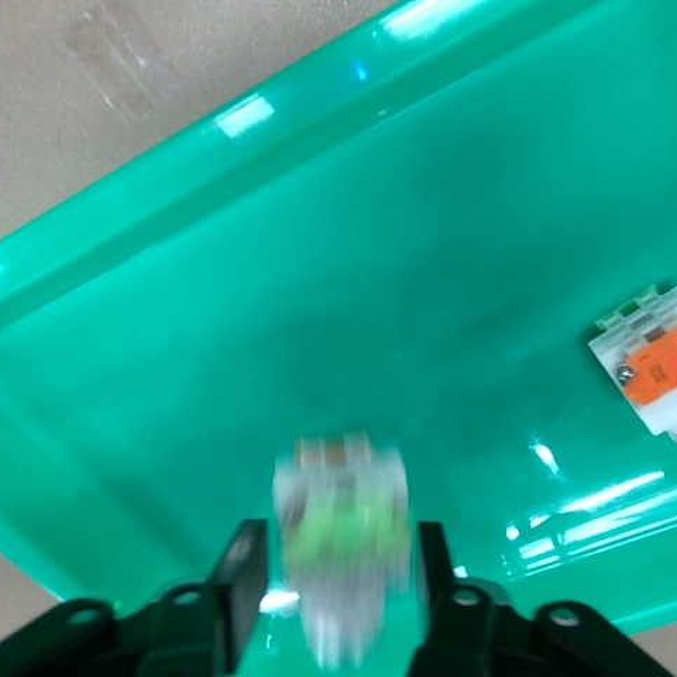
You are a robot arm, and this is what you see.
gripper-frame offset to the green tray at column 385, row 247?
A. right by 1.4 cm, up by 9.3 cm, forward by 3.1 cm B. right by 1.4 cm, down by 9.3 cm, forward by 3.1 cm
A. right by 1.4 cm, up by 9.3 cm, forward by 3.1 cm
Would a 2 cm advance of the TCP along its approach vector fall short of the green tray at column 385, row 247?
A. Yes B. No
A. Yes
